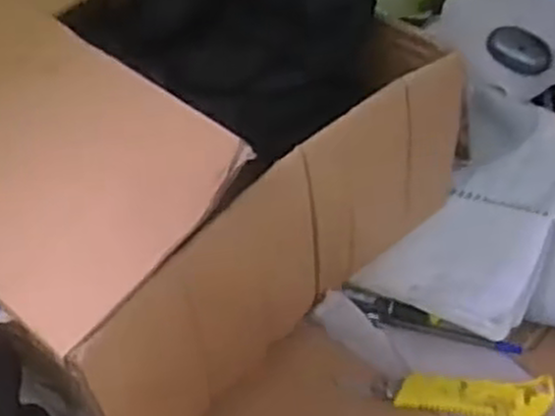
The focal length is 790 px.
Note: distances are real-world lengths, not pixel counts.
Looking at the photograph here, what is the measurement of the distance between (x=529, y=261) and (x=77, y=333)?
46.3 centimetres

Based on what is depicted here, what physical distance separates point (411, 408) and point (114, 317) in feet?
0.991

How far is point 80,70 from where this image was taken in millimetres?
639

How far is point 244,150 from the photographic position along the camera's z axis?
0.545 m

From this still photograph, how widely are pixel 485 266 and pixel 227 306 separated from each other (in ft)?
0.921

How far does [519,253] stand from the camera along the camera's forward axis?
780 mm

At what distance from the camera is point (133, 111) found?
0.599 m

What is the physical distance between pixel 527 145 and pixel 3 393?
0.606 m

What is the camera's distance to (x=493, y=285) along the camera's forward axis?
0.759 m

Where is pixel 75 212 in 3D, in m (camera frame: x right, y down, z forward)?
(-0.145, 0.004, 0.556)

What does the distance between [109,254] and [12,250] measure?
0.256 feet

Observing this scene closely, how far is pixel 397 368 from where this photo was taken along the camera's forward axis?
72.9 centimetres

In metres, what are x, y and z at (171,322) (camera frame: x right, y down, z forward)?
(-0.079, 0.085, 0.571)

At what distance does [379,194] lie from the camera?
73.6 centimetres

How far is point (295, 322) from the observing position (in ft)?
2.371

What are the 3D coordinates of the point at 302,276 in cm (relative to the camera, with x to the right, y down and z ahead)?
(2.1, 6.2, 69.9)

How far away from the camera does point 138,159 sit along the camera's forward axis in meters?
0.568

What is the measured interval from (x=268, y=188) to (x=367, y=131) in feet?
0.398
